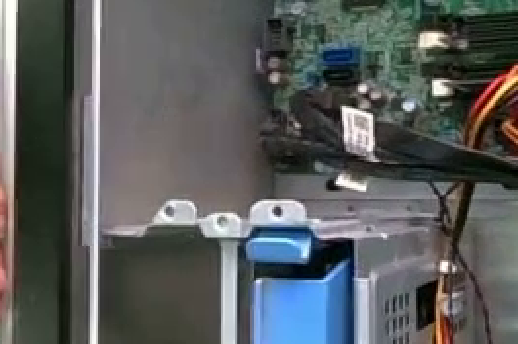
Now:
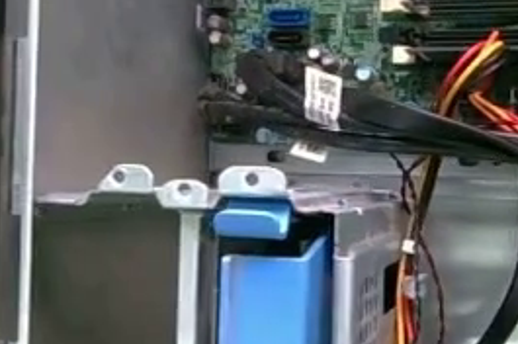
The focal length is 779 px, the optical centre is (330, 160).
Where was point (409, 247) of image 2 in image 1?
[445, 267]
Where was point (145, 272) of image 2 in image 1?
[214, 293]
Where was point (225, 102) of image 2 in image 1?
[280, 138]
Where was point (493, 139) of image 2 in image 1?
[515, 166]
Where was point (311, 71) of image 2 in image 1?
[347, 109]
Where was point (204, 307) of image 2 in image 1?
[243, 323]
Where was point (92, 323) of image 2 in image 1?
[164, 339]
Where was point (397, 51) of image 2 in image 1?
[436, 85]
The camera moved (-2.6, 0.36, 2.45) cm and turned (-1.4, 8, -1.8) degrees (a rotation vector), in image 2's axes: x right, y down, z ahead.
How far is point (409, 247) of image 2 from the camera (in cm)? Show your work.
Match in image 1: (445, 267)
Lens distortion: small
Without the rotation = (445, 267) rotated by (1.4, -8, 1.8) degrees = (332, 248)
Shift in x = 332 − 409 = -77 px
Pixels from centre = 332 − 330 = 2 px
Depth = (focal length × move right − pixels from centre × move ahead) / shift = (779 × (-2.6) − 2 × 2.45) / (-77) = (-2025.4 − 4.9) / (-77) = -2030.3 / (-77) = 26.4 cm
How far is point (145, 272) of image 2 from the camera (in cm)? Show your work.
Match in image 1: (214, 293)
Lens distortion: small
Without the rotation = (214, 293) rotated by (1.4, -8, 1.8) degrees = (96, 272)
Shift in x = 96 − 145 = -49 px
Pixels from centre = 96 − 330 = -234 px
Depth = (focal length × move right − pixels from centre × move ahead) / shift = (779 × (-2.6) − (-234) × 2.45) / (-49) = (-2025.4 − (-573.3)) / (-49) = -1452.1 / (-49) = 29.6 cm
